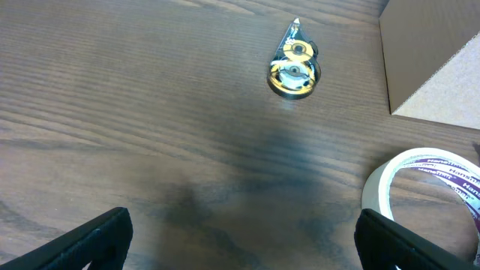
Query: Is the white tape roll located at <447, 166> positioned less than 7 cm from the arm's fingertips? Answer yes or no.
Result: no
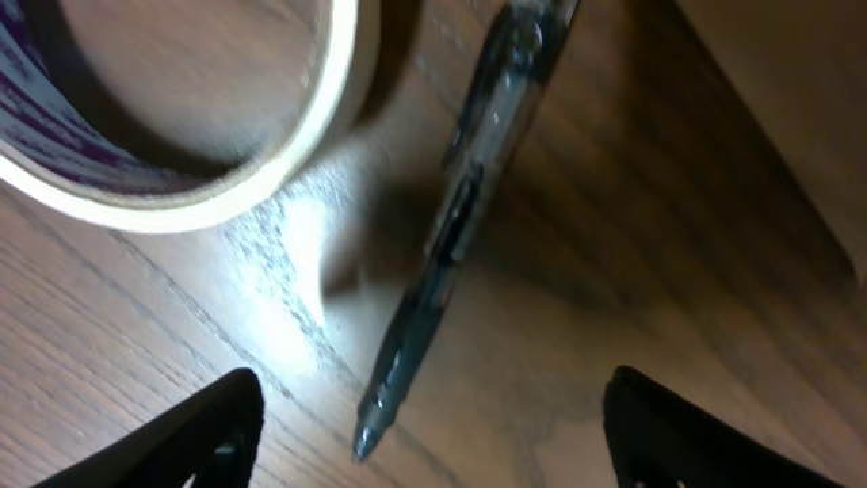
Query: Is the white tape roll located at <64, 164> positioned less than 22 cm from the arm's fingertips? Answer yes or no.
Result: yes
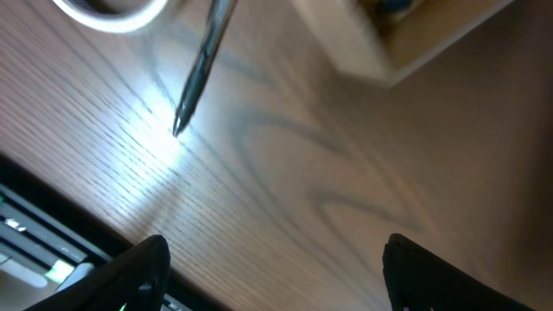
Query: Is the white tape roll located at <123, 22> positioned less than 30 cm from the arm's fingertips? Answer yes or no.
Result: yes
